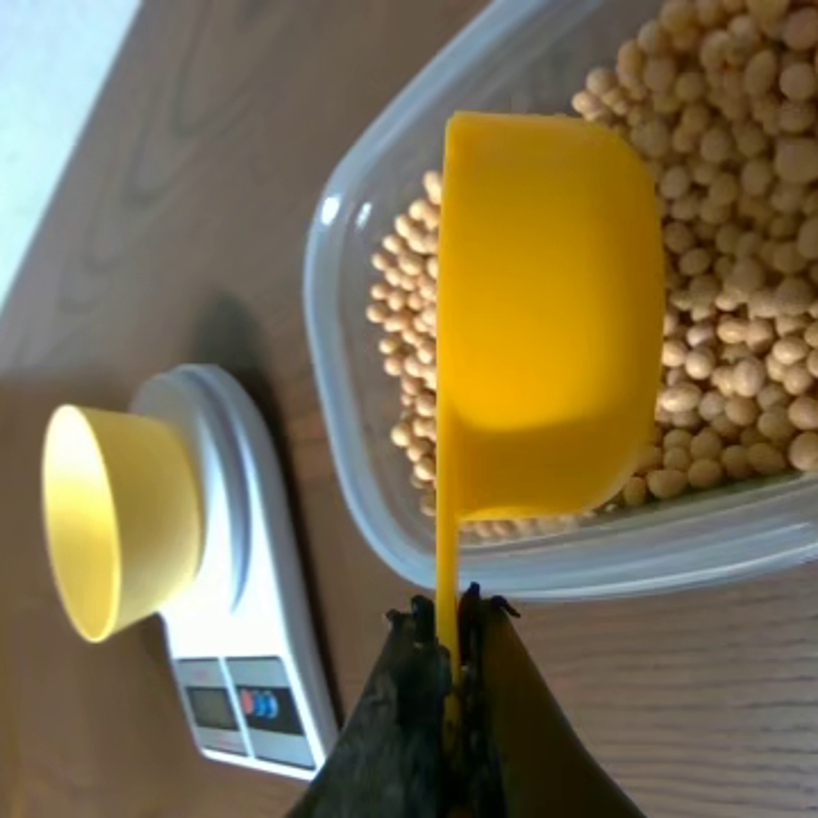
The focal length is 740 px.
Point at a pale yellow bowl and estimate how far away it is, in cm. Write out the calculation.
Location: (121, 485)
Opposite edges: (116, 413), (129, 624)
Span in the image = sqrt((129 - 116)^2 + (624 - 413)^2) = 211 px
Physical span ≈ 10.1 cm
Distance = focal length * physical span / span in the image = 740 * 10.1 / 211 = 35.4 cm
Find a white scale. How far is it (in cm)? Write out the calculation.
Location: (237, 616)
Opposite edges: (181, 366), (270, 770)
Span in the image = sqrt((270 - 181)^2 + (770 - 366)^2) = 414 px
Physical span ≈ 21.5 cm
Distance = focal length * physical span / span in the image = 740 * 21.5 / 414 = 38.4 cm
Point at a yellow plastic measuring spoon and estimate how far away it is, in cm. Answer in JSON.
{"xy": [551, 282], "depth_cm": 9.4}
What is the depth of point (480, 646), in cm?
7.9
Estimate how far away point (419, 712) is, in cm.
6.7
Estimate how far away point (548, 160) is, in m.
0.097
